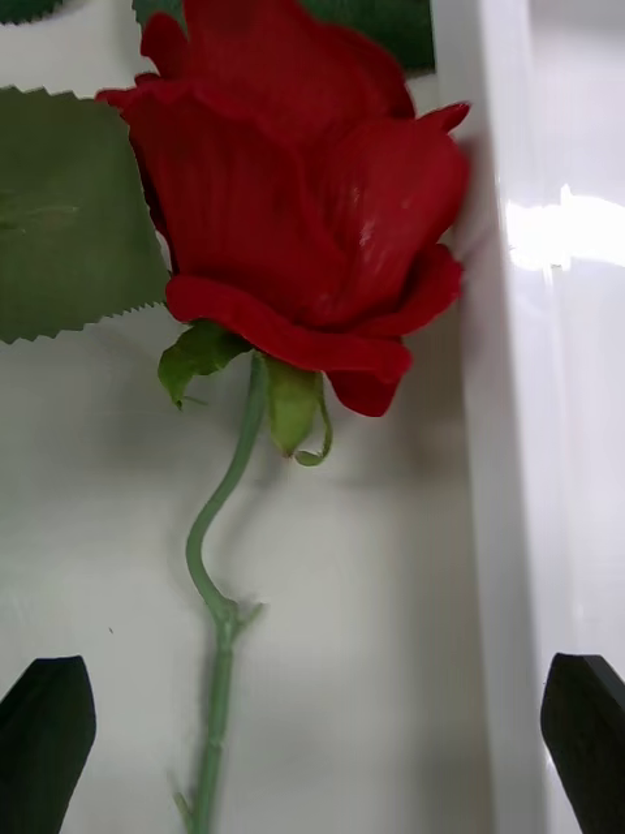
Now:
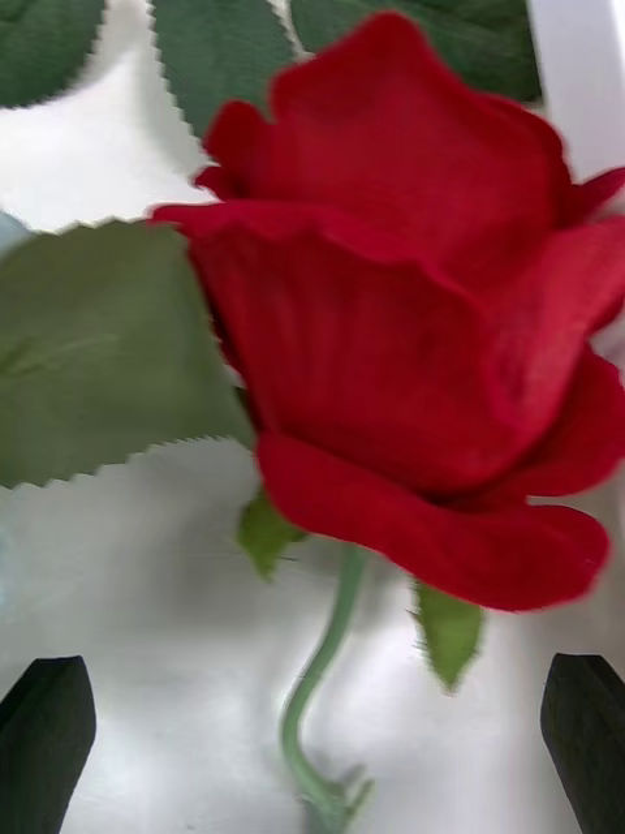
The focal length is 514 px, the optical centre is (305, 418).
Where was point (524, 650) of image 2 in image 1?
[396, 511]
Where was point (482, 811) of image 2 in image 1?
[350, 636]
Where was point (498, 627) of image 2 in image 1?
[376, 490]
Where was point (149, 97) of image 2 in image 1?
[122, 27]
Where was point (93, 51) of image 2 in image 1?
out of view
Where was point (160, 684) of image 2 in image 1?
[96, 511]
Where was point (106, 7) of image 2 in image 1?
out of view
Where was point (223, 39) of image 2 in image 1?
out of view
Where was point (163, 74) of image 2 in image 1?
[134, 8]
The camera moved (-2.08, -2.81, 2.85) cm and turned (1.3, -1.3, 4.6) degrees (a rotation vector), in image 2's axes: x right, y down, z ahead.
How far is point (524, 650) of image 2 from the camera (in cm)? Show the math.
In image 1: (396, 511)
Lens distortion: small
Corrected for the turn = (396, 511) rotated by (-1.3, 1.3, -4.6) degrees = (416, 515)
Disparity in y = 515 - 650 = -135 px
Pixels from centre = 515 - 418 = 97 px
Depth = (focal length * move down - pixels from centre * move ahead) / disparity = (514 * (-2.81) - 97 * 2.85) / (-135) = (-1444.34 - 276.45) / (-135) = -1720.79 / (-135) = 12.7 cm
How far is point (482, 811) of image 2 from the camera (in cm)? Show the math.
In image 1: (350, 636)
Lens distortion: small
Corrected for the turn = (350, 636) rotated by (-1.3, 1.3, -4.6) degrees = (380, 646)
Disparity in y = 646 - 811 = -165 px
Pixels from centre = 646 - 418 = 228 px
Depth = (focal length * move down - pixels from centre * move ahead) / disparity = (514 * (-2.81) - 228 * 2.85) / (-165) = (-1444.34 - 649.8) / (-165) = -2094.14 / (-165) = 12.7 cm
